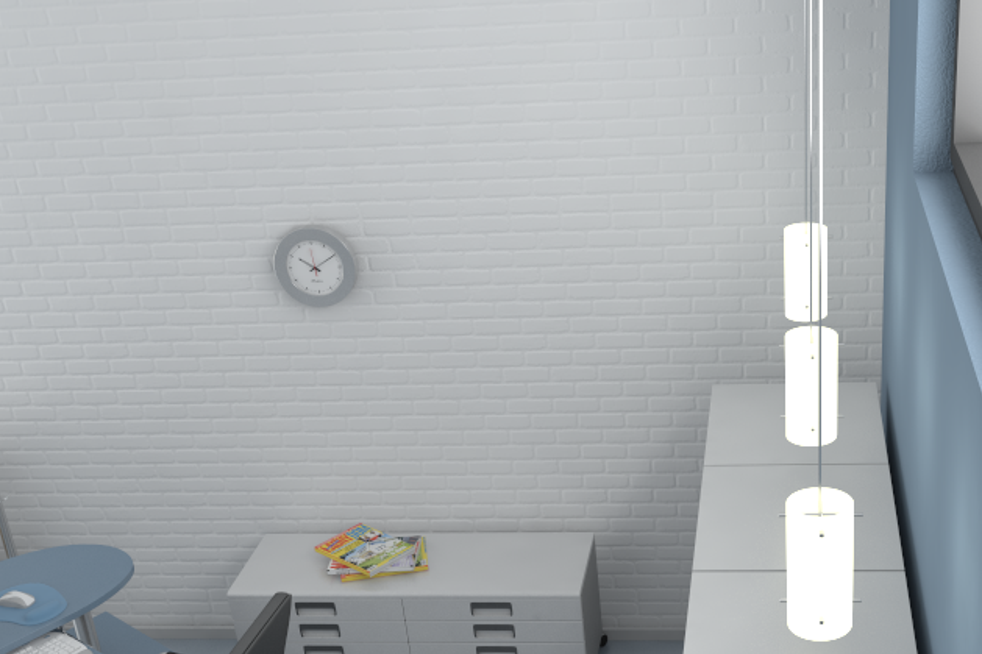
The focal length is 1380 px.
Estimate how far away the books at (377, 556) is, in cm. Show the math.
Edges: (330, 563), (424, 548)
Actual span ≈ 33.7 cm
Span in pixels = √((424 - 330)² + (563 - 548)²) = 95 px
Depth = focal length · actual span / span in pixels = 1380 · 33.7 / 95 = 489.5 cm
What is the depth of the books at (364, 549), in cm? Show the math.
Edges: (321, 554), (422, 538)
Actual span ≈ 36.2 cm
Span in pixels = √((422 - 321)² + (554 - 538)²) = 102 px
Depth = focal length · actual span / span in pixels = 1380 · 36.2 / 102 = 489.8 cm
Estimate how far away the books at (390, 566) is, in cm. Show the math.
Edges: (338, 574), (427, 561)
Actual span ≈ 32.0 cm
Span in pixels = √((427 - 338)² + (574 - 561)²) = 90 px
Depth = focal length · actual span / span in pixels = 1380 · 32.0 / 90 = 490.7 cm
